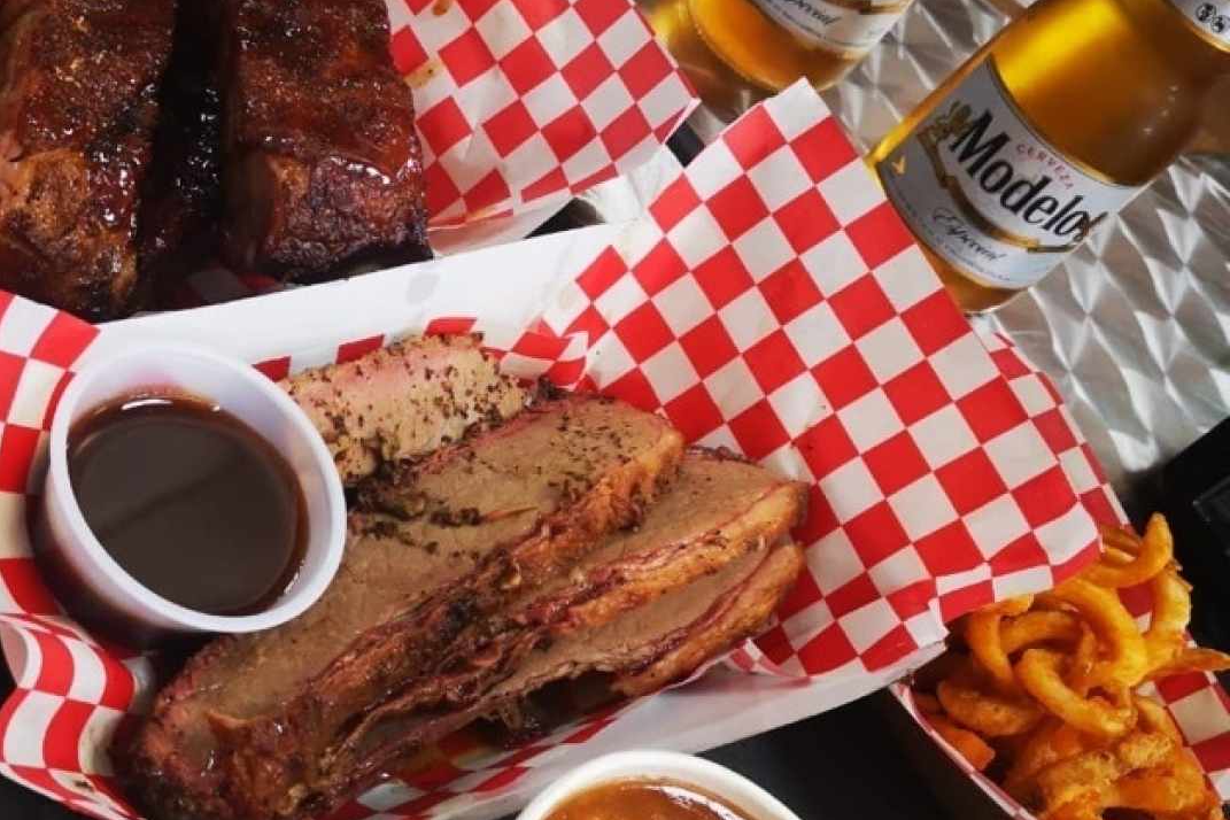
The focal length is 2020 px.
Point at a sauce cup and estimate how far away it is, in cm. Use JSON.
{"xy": [238, 401], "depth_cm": 45.0}
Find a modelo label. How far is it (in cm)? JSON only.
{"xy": [993, 188], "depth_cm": 54.5}
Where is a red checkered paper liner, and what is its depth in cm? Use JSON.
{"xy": [609, 315], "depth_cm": 51.5}
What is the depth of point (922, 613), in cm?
48.1
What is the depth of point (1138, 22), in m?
0.540
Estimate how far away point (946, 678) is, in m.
0.509
